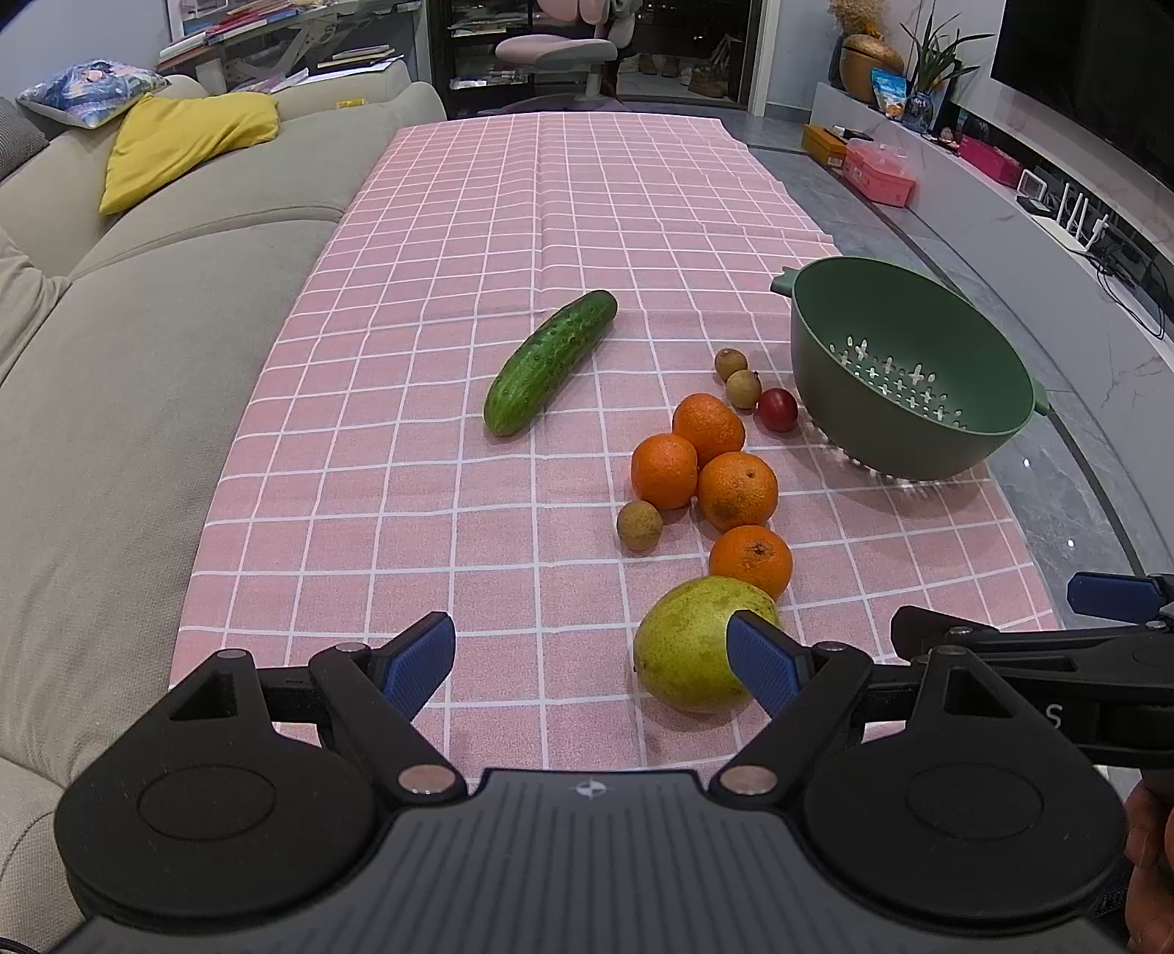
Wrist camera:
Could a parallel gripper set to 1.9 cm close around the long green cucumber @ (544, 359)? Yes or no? No
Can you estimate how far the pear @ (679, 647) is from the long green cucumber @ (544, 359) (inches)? ~8.4 in
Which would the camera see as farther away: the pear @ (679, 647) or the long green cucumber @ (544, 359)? The long green cucumber
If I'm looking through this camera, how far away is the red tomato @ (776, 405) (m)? ~0.358 m
